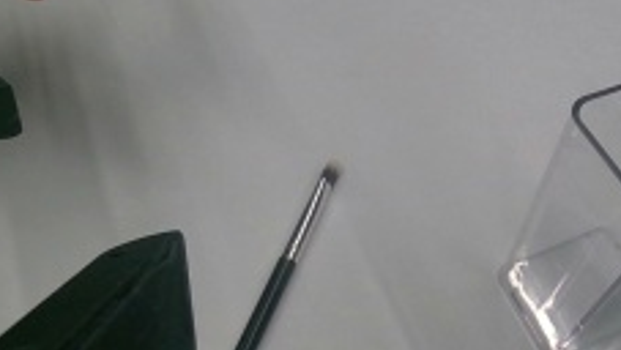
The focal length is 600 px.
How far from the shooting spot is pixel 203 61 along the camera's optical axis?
1.050 ft

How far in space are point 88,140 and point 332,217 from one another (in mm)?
122

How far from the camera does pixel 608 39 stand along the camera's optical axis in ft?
1.026

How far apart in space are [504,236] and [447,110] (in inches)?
2.91

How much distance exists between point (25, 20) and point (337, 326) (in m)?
0.240

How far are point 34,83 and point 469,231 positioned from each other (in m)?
0.225

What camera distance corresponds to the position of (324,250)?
253 millimetres

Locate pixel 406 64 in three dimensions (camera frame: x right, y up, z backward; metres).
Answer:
(0.051, 0.057, -0.311)

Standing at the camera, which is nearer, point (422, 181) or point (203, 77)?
point (422, 181)

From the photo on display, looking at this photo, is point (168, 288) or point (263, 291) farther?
point (263, 291)

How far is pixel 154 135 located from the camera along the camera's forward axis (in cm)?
29.4

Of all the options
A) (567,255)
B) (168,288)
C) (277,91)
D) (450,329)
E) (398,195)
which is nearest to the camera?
(168,288)

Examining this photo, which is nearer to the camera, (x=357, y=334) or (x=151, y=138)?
(x=357, y=334)

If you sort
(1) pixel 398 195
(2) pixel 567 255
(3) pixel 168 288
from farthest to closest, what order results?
(1) pixel 398 195
(2) pixel 567 255
(3) pixel 168 288

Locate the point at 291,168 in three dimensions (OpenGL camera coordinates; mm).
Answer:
(-8, 3, -279)

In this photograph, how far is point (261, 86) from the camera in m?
0.308

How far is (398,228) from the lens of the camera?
25.6 cm

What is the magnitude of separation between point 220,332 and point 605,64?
0.236 meters

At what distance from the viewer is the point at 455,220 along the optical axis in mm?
256

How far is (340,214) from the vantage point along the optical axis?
0.860 ft

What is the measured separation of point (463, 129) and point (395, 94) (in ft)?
0.130

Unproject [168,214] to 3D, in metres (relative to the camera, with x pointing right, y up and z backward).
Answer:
(-0.061, -0.018, -0.269)

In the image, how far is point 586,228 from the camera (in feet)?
0.537
